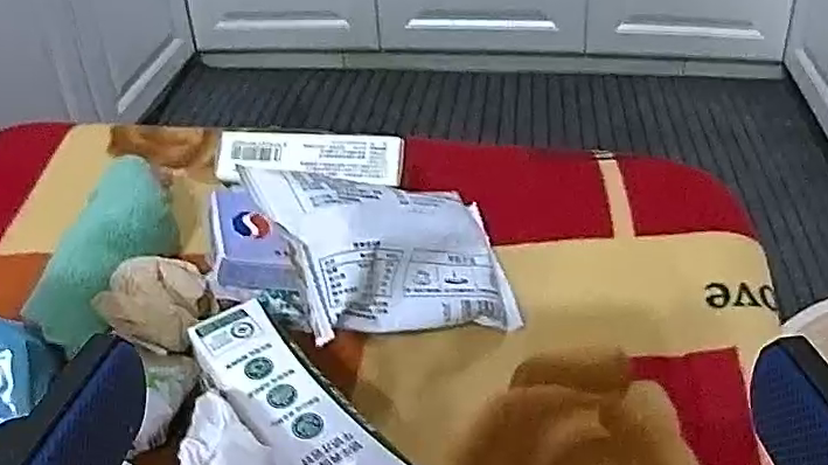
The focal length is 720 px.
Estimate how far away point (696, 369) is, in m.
0.311
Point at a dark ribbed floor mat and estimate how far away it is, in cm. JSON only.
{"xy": [491, 105], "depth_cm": 150.4}
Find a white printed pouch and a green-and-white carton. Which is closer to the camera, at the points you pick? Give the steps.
White printed pouch: at (397, 257), depth ~ 30.9 cm
Green-and-white carton: at (304, 421), depth ~ 24.5 cm
Comparison: 24.5 < 30.9
Closer to the camera: green-and-white carton
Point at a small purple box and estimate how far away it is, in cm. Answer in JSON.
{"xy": [251, 245], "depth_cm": 31.3}
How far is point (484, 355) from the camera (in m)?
0.328
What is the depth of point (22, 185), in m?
0.458
